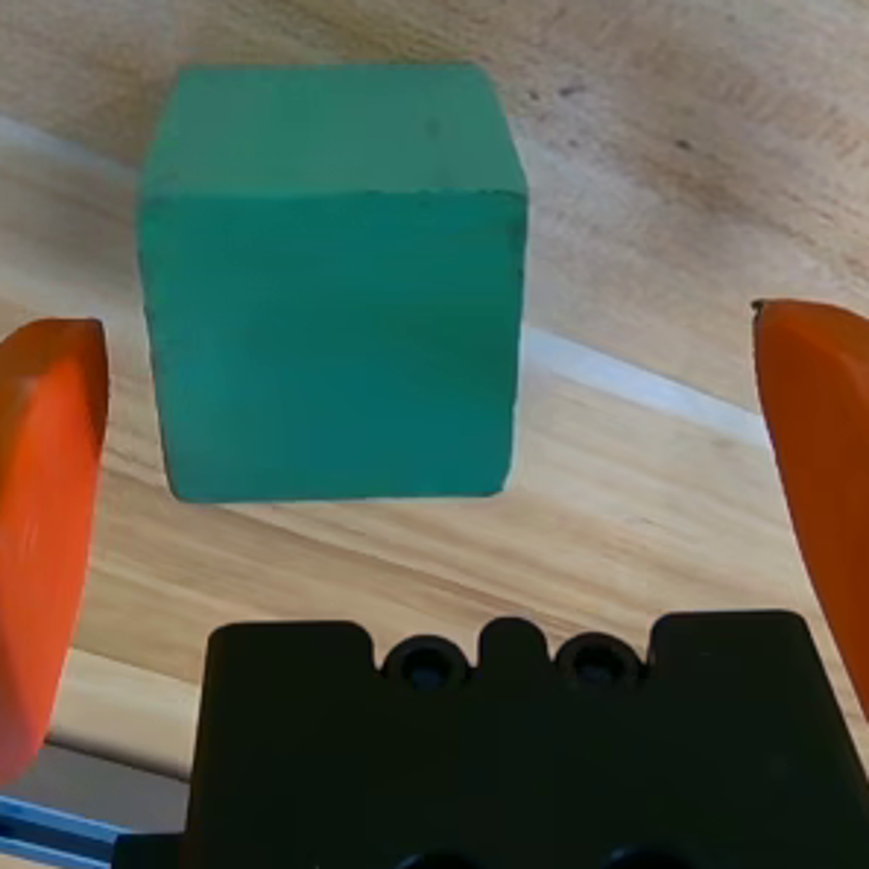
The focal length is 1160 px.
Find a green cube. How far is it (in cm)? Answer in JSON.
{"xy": [335, 276], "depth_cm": 12.1}
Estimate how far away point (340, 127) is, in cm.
13.2
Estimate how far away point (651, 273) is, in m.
0.169
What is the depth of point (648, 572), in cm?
19.8
